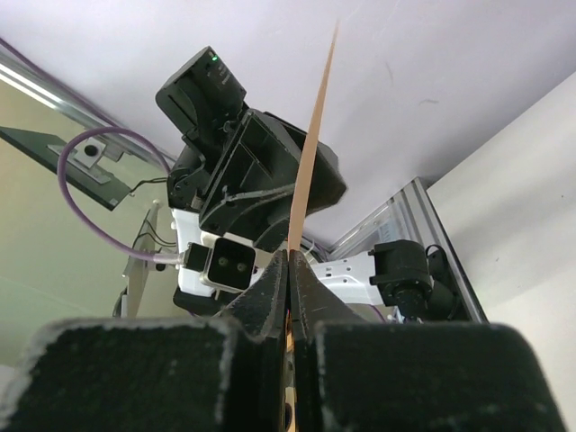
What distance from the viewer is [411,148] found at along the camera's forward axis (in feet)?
2.349

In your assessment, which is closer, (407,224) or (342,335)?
(342,335)

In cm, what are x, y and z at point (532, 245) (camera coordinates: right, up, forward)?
(32.9, -3.7, 47.6)

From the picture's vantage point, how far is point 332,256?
2.880 ft

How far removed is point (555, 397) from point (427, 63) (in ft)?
1.705

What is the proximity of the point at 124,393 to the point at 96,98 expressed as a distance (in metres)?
0.770

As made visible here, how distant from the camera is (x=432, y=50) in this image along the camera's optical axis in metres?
0.595

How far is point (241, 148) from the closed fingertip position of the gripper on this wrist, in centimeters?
11.1

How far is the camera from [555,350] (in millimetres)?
393

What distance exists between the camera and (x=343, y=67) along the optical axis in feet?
2.031

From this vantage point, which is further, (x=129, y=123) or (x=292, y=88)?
(x=129, y=123)

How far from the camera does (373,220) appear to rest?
2.674 ft

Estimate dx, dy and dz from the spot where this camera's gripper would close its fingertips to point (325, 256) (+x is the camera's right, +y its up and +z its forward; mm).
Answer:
(84, -79, 726)

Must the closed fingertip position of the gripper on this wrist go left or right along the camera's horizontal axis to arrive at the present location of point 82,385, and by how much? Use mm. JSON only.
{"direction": "left", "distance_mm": 17}

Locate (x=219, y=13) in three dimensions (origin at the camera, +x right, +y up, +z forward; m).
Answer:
(-0.119, 0.334, 0.571)

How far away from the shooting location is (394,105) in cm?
65.9

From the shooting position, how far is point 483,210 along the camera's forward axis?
1.875ft

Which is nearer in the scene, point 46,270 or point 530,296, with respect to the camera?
point 530,296

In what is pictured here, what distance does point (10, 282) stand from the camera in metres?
1.273

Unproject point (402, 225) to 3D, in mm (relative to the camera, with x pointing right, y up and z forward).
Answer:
(226, -15, 717)

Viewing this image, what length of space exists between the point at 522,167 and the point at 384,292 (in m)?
0.312

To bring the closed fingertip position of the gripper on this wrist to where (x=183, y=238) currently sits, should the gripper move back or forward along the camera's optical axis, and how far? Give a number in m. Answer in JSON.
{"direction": "forward", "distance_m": 0.280}

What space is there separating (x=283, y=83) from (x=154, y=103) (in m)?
0.252

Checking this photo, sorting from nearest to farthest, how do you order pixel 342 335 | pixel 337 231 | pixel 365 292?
pixel 342 335
pixel 365 292
pixel 337 231

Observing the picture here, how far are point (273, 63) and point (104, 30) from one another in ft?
0.949

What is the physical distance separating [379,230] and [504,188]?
0.273 m

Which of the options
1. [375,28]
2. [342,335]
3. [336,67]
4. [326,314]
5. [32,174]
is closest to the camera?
[342,335]
